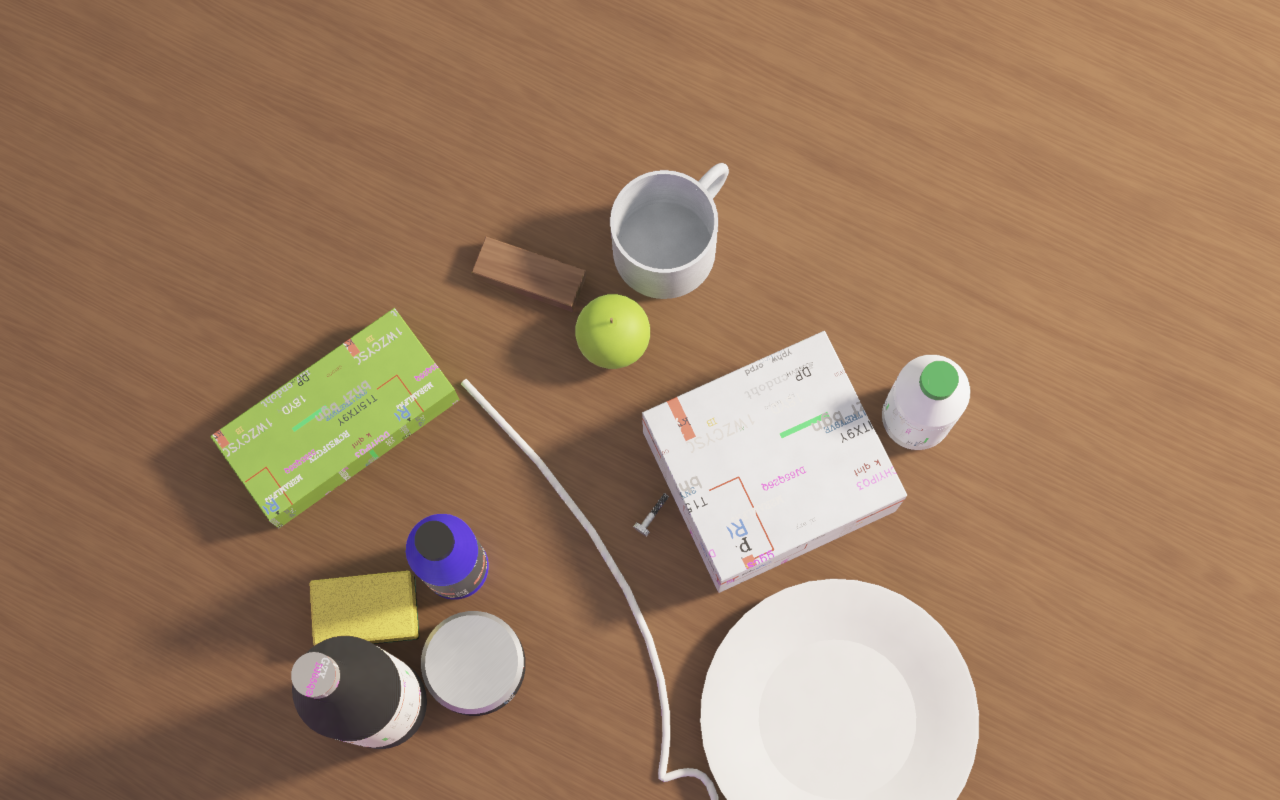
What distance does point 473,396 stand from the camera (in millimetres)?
1548

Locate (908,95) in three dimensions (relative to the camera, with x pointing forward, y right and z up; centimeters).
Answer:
(161.4, 24.4, 27.7)

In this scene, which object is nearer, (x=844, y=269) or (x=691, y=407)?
(x=691, y=407)

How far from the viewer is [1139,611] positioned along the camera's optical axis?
1.503m

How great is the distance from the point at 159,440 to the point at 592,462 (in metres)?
0.379

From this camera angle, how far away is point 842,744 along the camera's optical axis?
147.6cm

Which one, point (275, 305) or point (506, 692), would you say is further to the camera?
point (275, 305)

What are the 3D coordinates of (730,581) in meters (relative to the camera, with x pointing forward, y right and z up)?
(1.467, 0.075, -0.150)

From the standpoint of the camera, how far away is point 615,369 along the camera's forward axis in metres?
1.557

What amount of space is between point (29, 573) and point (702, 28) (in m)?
0.769

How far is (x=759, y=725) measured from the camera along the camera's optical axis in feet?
4.858

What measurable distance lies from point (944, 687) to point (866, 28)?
1.976ft

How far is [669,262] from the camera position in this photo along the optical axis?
1.575 meters

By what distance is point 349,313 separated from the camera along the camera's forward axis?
5.159ft

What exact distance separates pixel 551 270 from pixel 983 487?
42.0 cm

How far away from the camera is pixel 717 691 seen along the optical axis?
4.832ft
